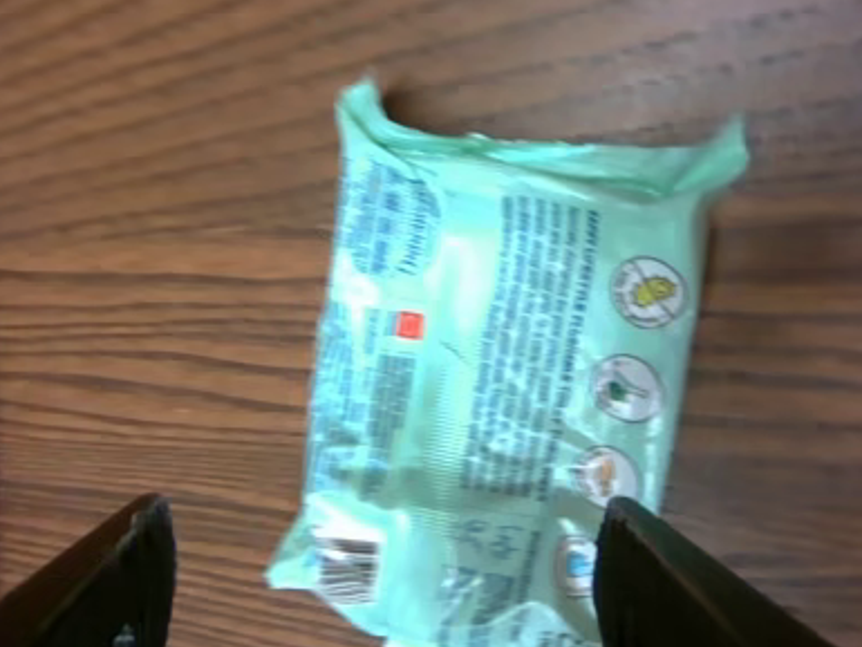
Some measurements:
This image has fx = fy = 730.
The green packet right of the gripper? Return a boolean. true
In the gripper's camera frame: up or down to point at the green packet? up
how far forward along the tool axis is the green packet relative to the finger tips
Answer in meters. about 0.054 m
